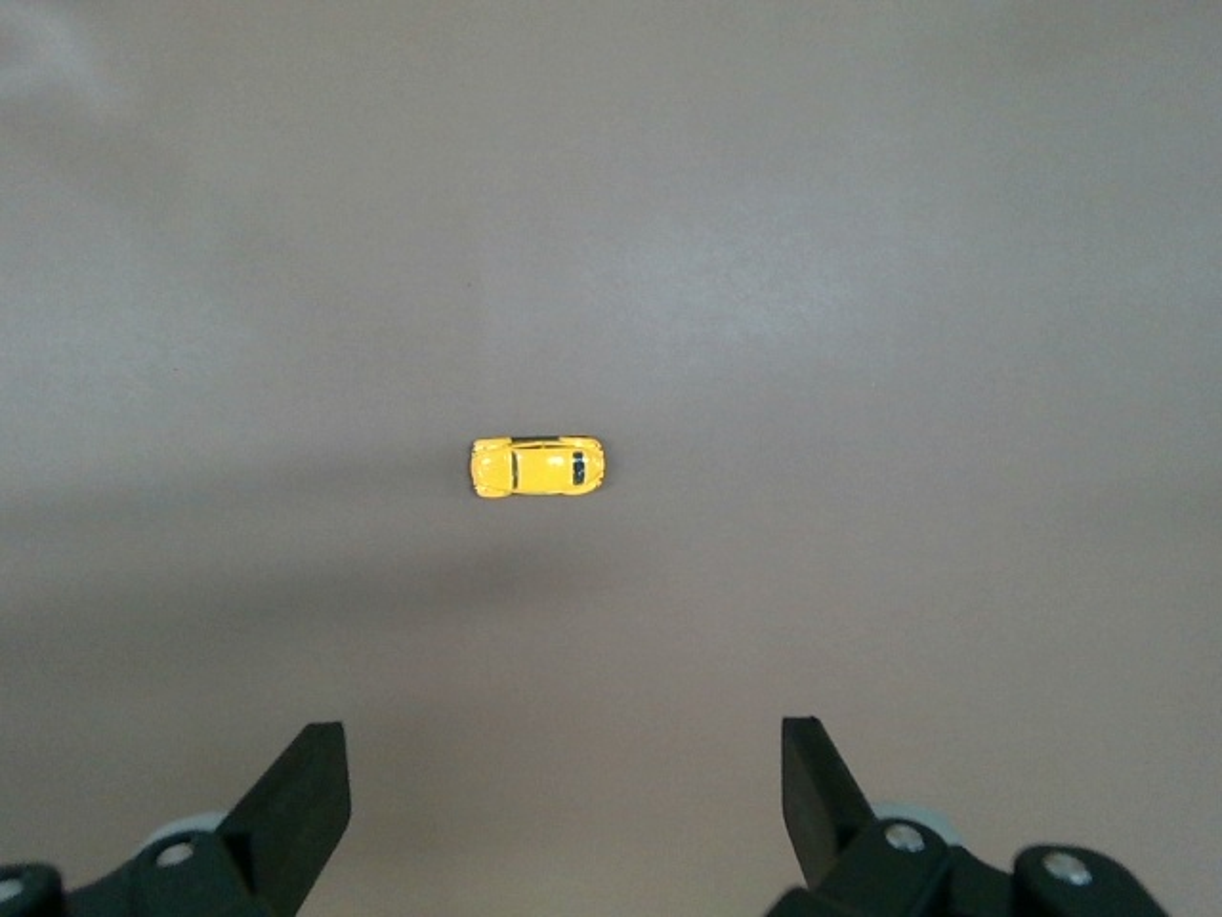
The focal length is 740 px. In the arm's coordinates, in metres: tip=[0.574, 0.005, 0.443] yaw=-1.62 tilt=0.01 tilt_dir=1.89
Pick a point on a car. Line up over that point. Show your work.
Car: pixel (537, 467)
Spot straight below the gripper: (602, 473)
Error right in the image: about -0.049 m
Error up in the image: about 0.009 m
Image right, in the arm's axes = (cos(yaw), sin(yaw)) = (cos(-1.62), sin(-1.62)) = (-0.049, -0.999)
Image up, in the arm's axes = (-sin(yaw), cos(yaw)) = (0.999, -0.049)
Move = error right * image right + error up * image up = -0.049 * (-0.049, -0.999) + 0.009 * (0.999, -0.049) = (0.011, 0.049) m
Goal = tip + move = (0.574, 0.005) + (0.011, 0.049) = (0.585, 0.054) m
Length of the move = sqrt(0.011^2 + 0.049^2) = 0.050 m
Lined up to begin with (within 0.02 m)? 0.050 >= 0.02, so no
